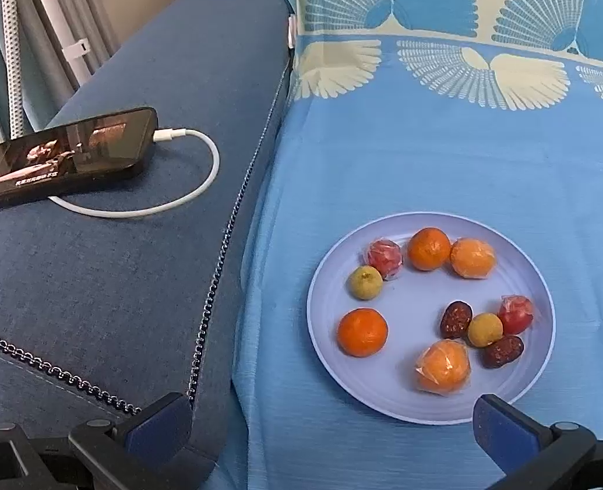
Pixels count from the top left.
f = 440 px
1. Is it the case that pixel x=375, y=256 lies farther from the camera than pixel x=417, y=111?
Nope
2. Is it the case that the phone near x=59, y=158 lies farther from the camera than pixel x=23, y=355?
Yep
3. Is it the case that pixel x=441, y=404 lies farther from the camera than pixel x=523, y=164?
Nope
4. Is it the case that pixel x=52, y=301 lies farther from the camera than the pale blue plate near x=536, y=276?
Nope
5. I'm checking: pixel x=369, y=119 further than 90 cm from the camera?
Nope
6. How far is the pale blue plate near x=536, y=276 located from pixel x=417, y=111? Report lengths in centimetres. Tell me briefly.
Best guess: 29.6 cm.
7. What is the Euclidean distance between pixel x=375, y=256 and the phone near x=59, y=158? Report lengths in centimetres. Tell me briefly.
Around 26.0 cm, point to point.
